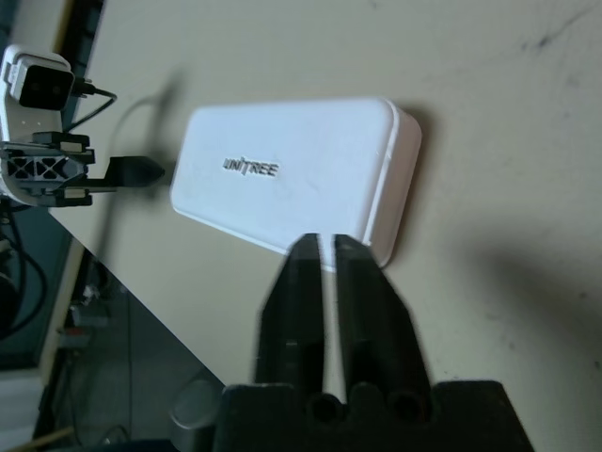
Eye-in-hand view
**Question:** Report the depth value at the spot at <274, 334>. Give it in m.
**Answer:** I'd say 0.083 m.

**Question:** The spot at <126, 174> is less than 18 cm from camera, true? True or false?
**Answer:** False

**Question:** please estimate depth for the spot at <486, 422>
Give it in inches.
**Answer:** 2.3 in from the camera.

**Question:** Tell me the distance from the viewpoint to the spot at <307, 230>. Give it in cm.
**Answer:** Roughly 17.4 cm from the viewpoint.

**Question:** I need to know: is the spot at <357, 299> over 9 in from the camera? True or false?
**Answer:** False

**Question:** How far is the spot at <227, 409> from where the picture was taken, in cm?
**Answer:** Estimated at 5.9 cm.

